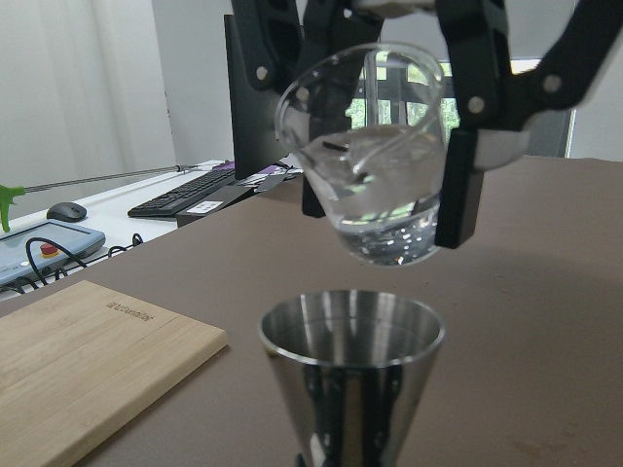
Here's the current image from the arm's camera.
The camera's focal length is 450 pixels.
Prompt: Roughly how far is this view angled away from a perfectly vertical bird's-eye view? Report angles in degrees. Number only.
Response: 69

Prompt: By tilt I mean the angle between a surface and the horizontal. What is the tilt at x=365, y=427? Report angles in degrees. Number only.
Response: 87

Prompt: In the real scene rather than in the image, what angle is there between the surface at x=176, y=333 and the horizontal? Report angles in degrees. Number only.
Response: 1

